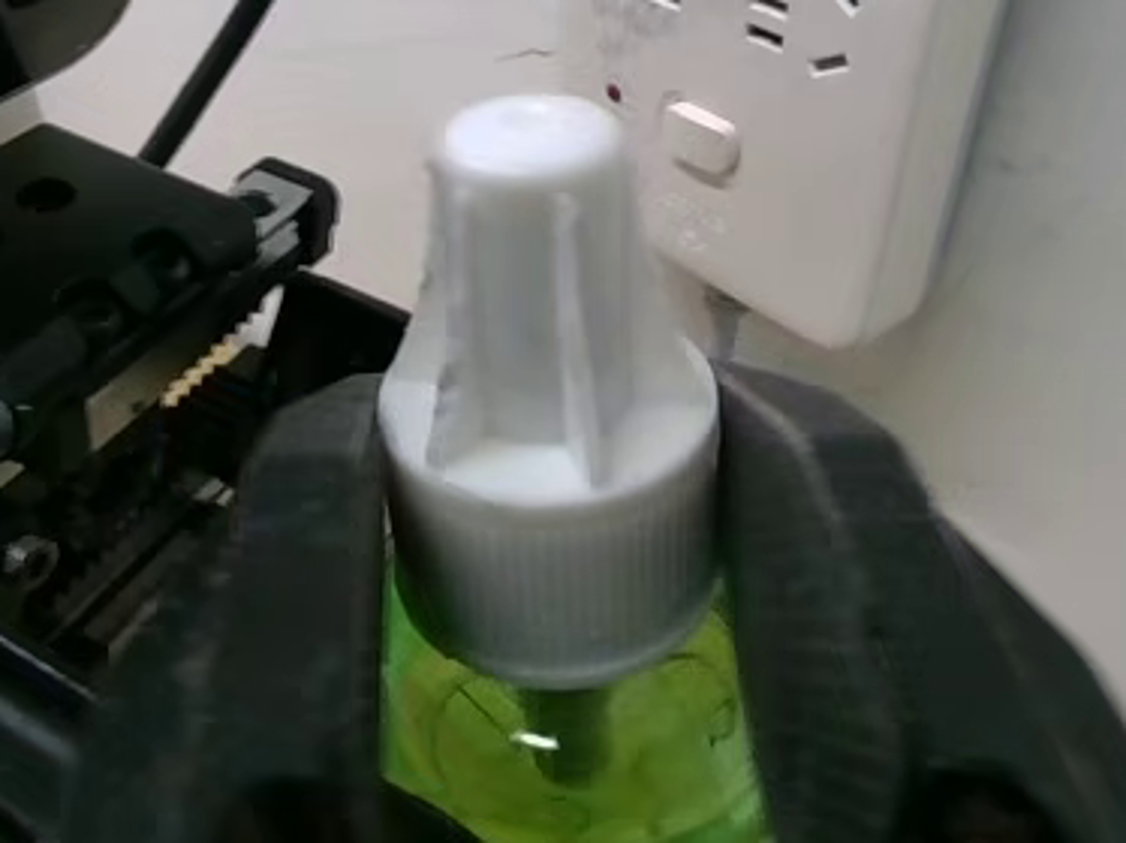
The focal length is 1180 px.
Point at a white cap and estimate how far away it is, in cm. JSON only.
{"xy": [549, 407], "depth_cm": 8.4}
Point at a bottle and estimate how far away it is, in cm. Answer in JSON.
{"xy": [561, 678], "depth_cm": 9.0}
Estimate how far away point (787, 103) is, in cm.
21.4
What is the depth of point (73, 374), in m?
0.117
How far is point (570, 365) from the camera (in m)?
0.083
